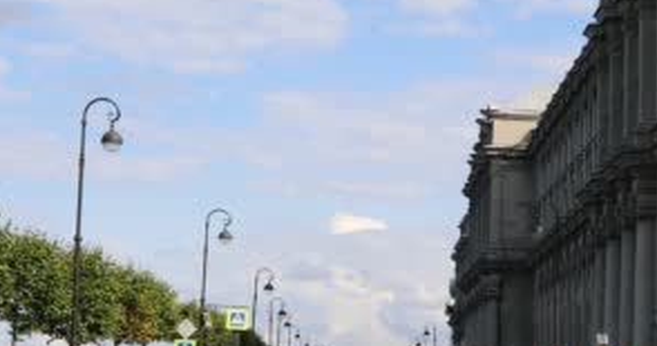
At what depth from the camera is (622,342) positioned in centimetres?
7590

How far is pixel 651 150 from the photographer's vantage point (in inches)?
2765

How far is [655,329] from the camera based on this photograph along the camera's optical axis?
228 feet

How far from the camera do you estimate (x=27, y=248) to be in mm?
71548

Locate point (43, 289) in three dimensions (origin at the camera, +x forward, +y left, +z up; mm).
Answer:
(71057, 13712, -5585)

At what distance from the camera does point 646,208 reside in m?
71.4

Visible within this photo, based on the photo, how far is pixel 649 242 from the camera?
71568mm

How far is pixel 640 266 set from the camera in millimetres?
71758

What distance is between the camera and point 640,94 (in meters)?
74.2

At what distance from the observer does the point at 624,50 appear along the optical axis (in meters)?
80.0
